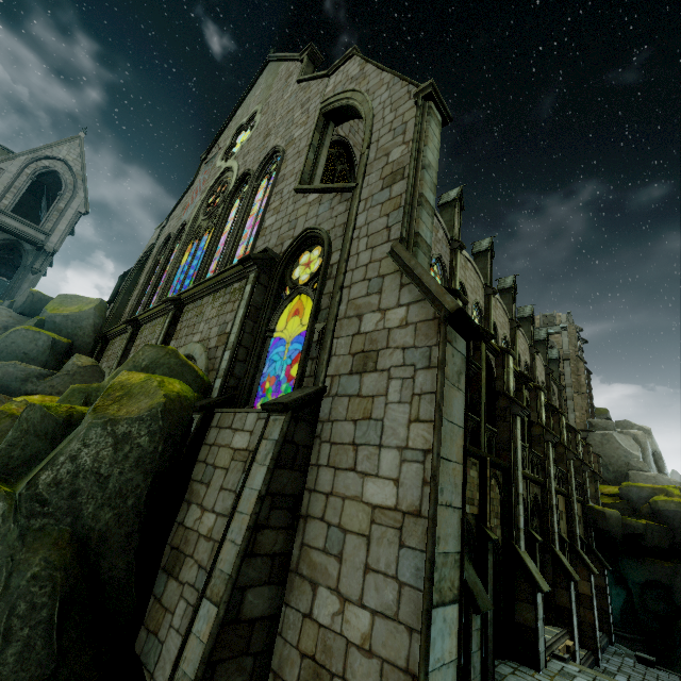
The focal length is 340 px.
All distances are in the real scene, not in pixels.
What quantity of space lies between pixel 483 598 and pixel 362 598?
648 cm

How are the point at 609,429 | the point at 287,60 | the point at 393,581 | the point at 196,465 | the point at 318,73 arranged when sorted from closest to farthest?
the point at 393,581 < the point at 196,465 < the point at 318,73 < the point at 287,60 < the point at 609,429

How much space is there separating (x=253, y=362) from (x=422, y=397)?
5.26m

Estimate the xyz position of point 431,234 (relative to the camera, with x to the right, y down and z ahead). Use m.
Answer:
(1.98, -2.30, 7.39)

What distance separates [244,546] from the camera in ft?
16.5

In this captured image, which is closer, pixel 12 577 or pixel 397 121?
pixel 12 577

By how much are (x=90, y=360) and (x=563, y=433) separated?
29.9m

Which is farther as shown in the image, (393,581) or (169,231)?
(169,231)

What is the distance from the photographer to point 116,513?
5.65 metres

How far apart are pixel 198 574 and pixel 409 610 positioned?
12.6ft

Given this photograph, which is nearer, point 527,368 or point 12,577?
point 12,577

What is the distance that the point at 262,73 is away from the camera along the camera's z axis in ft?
77.8

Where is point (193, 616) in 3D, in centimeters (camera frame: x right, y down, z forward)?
(-213, 398, 491)

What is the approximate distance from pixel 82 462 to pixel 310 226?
7.53m

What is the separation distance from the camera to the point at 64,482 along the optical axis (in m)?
5.57

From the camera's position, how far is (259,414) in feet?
23.4

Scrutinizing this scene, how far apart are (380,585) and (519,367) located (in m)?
30.4

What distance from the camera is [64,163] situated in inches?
1005

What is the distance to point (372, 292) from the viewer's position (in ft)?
22.9

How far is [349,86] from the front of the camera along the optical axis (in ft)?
39.8

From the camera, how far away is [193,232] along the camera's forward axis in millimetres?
19188

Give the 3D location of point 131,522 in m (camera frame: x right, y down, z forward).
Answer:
(-3.51, 3.06, 5.72)

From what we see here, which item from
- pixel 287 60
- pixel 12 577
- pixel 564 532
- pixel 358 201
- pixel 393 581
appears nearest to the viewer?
pixel 393 581
